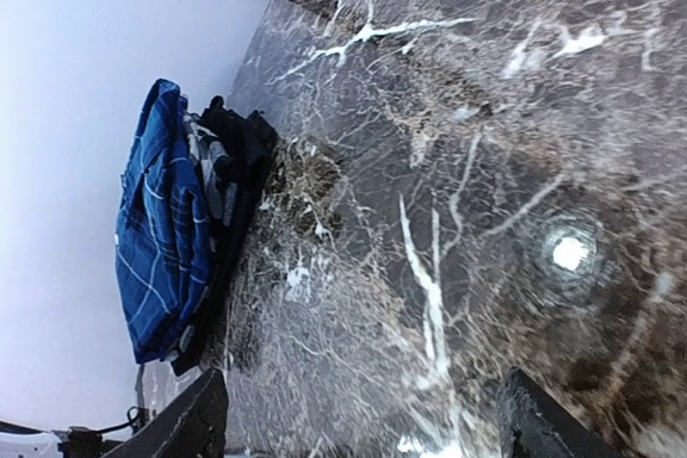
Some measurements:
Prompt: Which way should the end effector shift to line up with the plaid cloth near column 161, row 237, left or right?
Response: left

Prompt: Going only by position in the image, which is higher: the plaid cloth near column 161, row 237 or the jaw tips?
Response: the plaid cloth near column 161, row 237

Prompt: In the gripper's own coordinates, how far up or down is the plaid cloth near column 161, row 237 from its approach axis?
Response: down 8.3cm

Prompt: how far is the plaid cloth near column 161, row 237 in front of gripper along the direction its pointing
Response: 19.3cm

